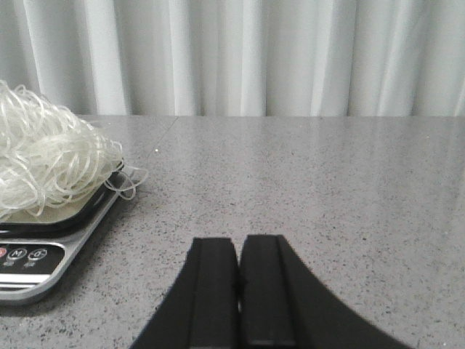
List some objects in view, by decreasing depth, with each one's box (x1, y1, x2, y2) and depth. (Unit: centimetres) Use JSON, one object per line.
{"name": "white curtain", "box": [0, 0, 465, 116], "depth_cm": 69.2}
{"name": "white noodle bundle", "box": [0, 80, 124, 222], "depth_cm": 28.6}
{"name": "silver kitchen scale", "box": [0, 171, 133, 305], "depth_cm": 25.7}

